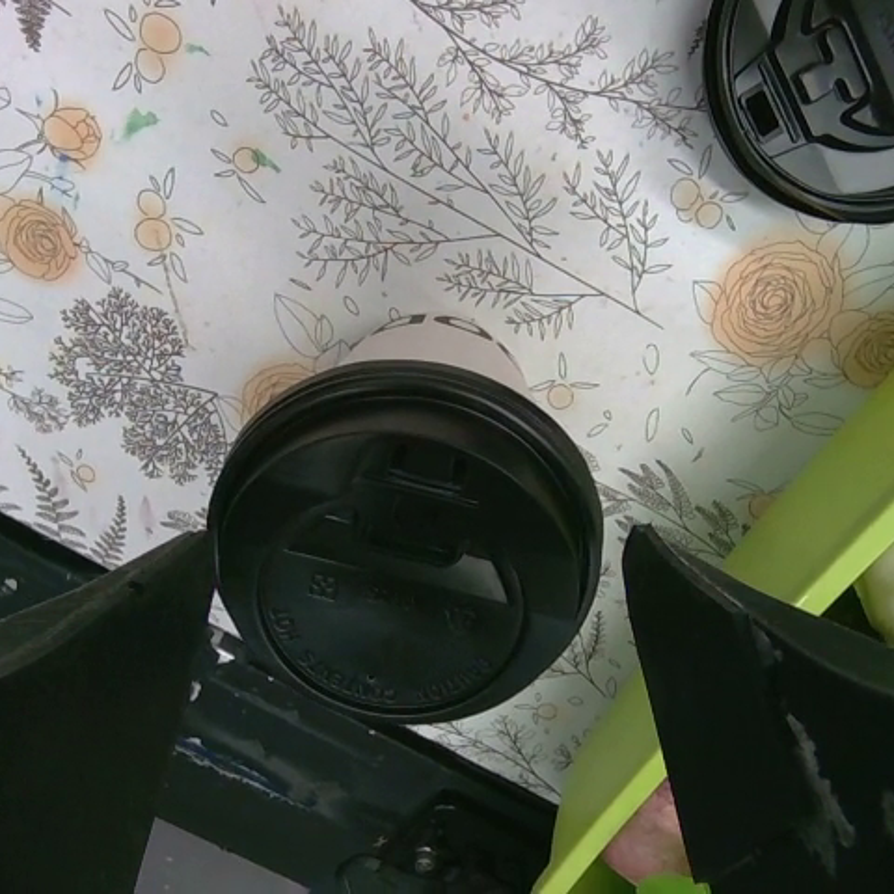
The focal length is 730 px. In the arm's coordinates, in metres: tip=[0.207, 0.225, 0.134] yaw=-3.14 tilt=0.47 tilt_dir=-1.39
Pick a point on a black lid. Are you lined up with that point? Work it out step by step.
Black lid: at (406, 520)
Where the gripper would land: (420, 541)
Gap right in the image ≈ -0.002 m
Gap up in the image ≈ 0.005 m
Image right, in the arm's axes = (cos(yaw), sin(yaw)) = (cos(-3.14), sin(-3.14)) = (-1.000, -0.002)
Image up, in the arm's axes = (-sin(yaw), cos(yaw)) = (0.002, -1.000)
Move = gap right * image right + gap up * image up = -0.002 * (-1.000, -0.002) + 0.005 * (0.002, -1.000) = (0.002, -0.005) m
New position = tip + move = (0.207, 0.225) + (0.002, -0.005) = (0.209, 0.220) m
Length of the move = sqrt(0.002^2 + (-0.005)^2) = 0.005 m
Lined up (within 0.02 m)? 0.005 < 0.02, so yes
